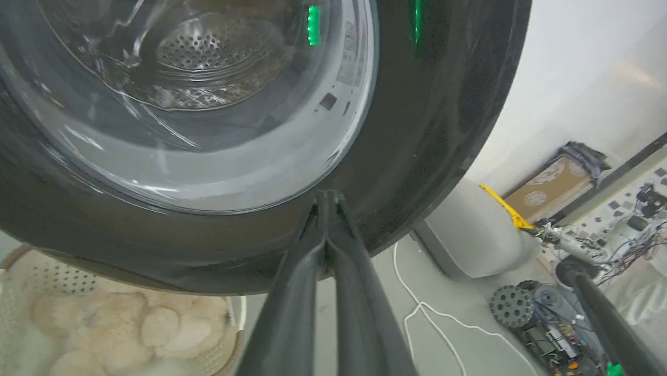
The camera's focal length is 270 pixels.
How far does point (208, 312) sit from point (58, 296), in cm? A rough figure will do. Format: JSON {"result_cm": 20}
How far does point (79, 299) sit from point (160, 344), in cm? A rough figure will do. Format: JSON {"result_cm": 13}
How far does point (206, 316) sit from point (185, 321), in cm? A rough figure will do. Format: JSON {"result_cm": 3}
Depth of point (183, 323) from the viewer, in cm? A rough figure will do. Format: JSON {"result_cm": 39}
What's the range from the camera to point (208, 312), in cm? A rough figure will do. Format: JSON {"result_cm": 40}
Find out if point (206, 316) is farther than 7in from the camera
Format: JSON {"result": true}
